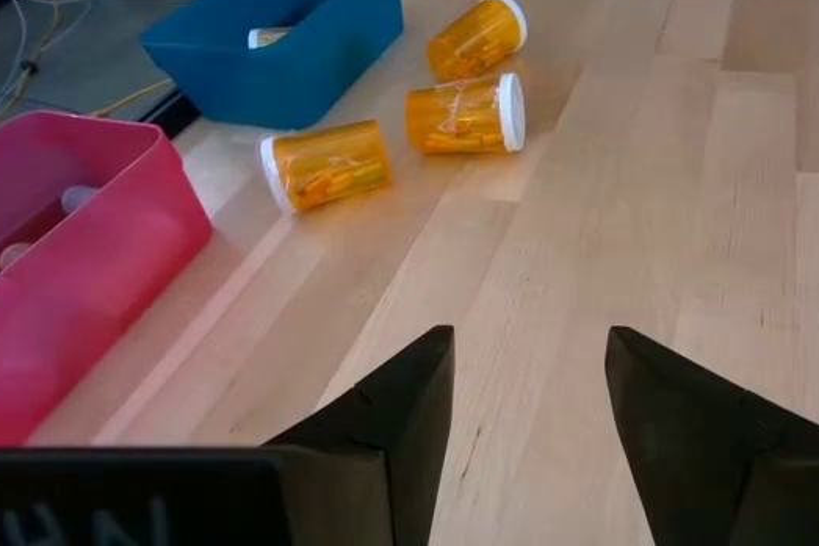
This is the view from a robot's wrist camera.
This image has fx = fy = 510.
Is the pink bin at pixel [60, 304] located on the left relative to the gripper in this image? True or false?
True
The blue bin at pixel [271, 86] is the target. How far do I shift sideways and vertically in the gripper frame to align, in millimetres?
Left by 158 millimetres, then up by 57 millimetres
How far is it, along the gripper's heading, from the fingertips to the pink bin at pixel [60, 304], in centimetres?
~11.8 centimetres
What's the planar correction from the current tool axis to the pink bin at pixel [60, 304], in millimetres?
Left by 208 millimetres, then down by 39 millimetres
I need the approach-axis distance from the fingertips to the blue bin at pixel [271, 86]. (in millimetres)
~275 millimetres
